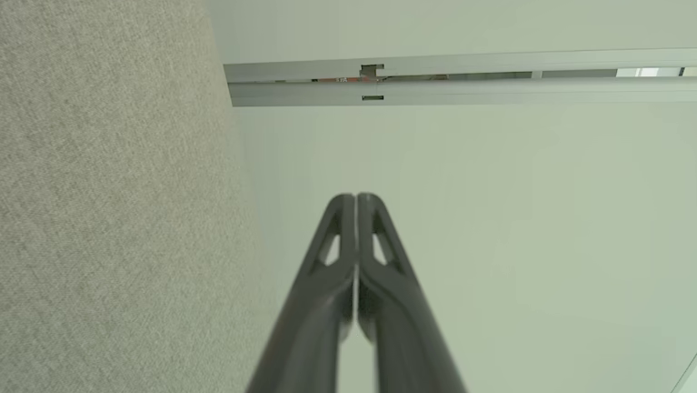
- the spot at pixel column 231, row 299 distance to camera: 38.0 centimetres
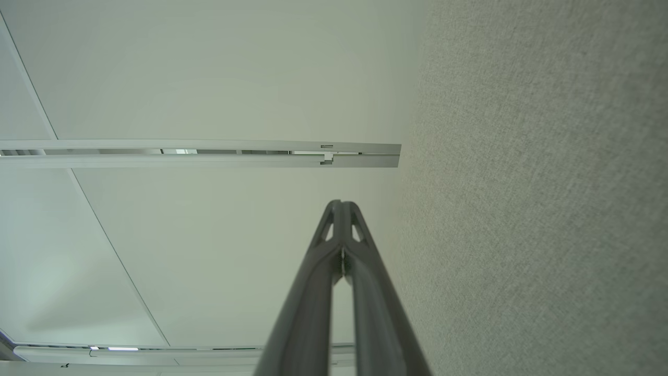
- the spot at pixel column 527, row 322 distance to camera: 16.2 centimetres
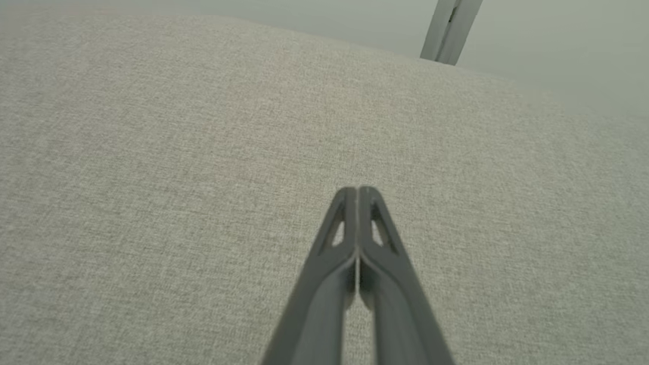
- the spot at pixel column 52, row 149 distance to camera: 21.1 centimetres
